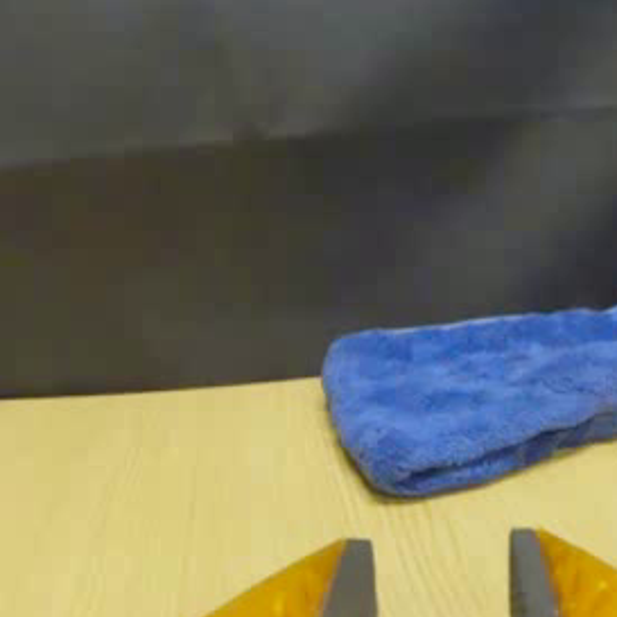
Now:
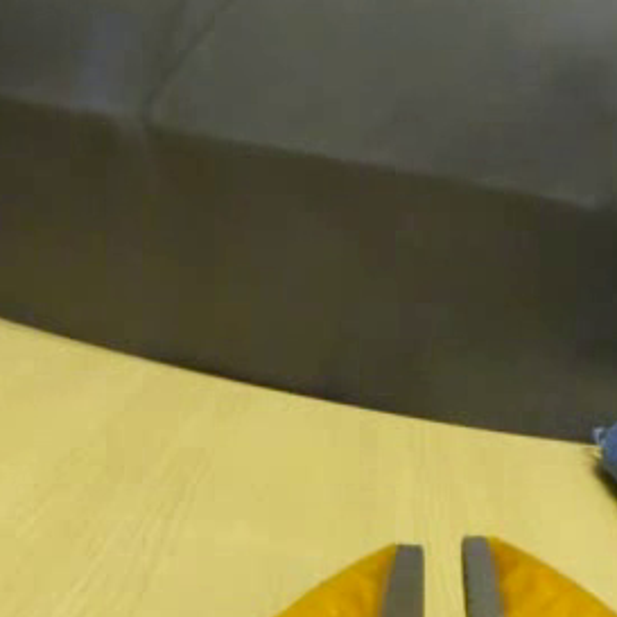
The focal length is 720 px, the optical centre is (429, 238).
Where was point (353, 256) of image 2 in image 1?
[31, 257]
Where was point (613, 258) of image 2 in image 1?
[276, 186]
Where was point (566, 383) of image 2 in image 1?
[280, 321]
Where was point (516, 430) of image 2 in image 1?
[253, 379]
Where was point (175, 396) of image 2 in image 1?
out of view
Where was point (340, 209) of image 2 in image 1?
[3, 216]
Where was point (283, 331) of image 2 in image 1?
[3, 343]
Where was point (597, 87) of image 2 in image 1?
[201, 24]
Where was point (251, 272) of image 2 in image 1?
out of view
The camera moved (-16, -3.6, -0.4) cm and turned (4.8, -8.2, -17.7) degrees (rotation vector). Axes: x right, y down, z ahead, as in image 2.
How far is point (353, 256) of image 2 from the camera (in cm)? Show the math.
In image 1: (31, 257)
Lens distortion: too large to triangulate
Depth by eye ~ 49.6 cm
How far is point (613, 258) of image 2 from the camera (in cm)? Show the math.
In image 1: (276, 186)
Lens distortion: too large to triangulate
Depth by eye ~ 51.3 cm
